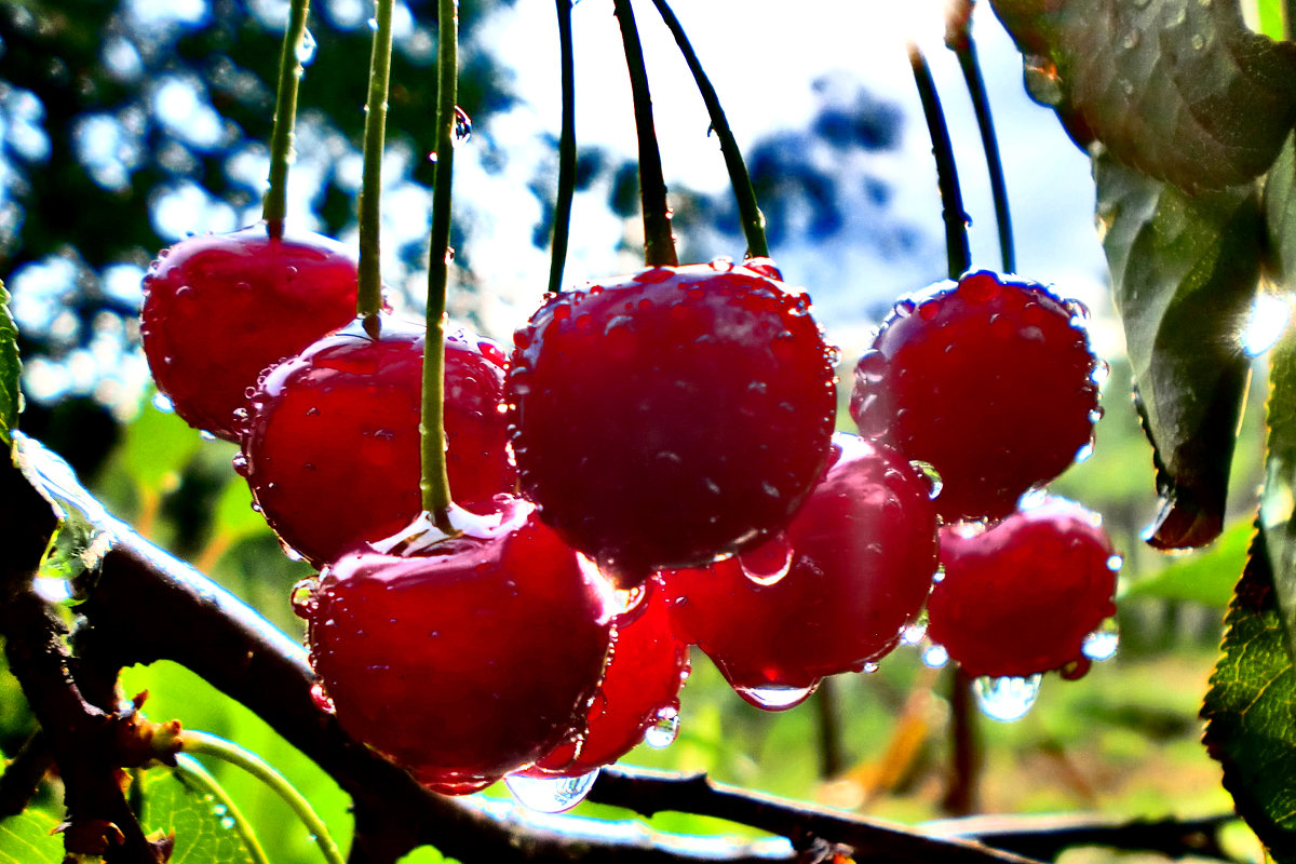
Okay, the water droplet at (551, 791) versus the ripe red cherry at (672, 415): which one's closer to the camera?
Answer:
The ripe red cherry is nearer.
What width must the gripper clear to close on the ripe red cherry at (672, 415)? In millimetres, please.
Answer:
Close to 20 mm.
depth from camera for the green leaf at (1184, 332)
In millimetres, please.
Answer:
I'd say 111 mm.
